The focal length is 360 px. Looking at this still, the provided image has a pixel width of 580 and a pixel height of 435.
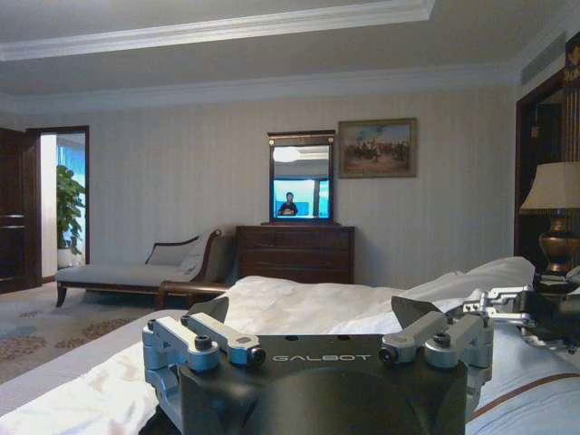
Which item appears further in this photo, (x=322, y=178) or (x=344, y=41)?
(x=322, y=178)

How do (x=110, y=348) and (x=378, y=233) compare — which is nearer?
(x=110, y=348)

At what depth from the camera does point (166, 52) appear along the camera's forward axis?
327.6 cm

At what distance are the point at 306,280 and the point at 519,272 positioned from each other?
2357 mm

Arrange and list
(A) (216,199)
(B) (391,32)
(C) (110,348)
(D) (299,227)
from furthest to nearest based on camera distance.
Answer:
1. (A) (216,199)
2. (D) (299,227)
3. (B) (391,32)
4. (C) (110,348)

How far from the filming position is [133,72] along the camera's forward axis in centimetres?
372.7

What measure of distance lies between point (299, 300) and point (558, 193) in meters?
1.810

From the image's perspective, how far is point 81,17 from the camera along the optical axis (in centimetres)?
289.5

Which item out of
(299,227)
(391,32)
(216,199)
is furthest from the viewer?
(216,199)

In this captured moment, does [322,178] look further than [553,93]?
Yes

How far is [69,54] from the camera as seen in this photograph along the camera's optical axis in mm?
3309

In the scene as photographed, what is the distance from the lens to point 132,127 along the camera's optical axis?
4264 mm

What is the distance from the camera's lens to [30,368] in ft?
7.378

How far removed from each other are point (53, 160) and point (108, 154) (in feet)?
3.986

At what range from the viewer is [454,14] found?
2.657 m

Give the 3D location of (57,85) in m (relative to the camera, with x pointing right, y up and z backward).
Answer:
(-2.695, 1.574, -4.089)

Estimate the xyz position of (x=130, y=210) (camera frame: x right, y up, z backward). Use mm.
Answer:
(-1926, 135, -4283)

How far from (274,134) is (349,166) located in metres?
0.881

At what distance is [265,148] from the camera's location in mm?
3955

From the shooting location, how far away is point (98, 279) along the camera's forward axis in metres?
3.590

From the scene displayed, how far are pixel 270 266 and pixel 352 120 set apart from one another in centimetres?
175.3

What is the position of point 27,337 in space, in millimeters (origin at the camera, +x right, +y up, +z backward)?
(-2073, -911, -2787)

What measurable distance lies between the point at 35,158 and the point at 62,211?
107.1cm
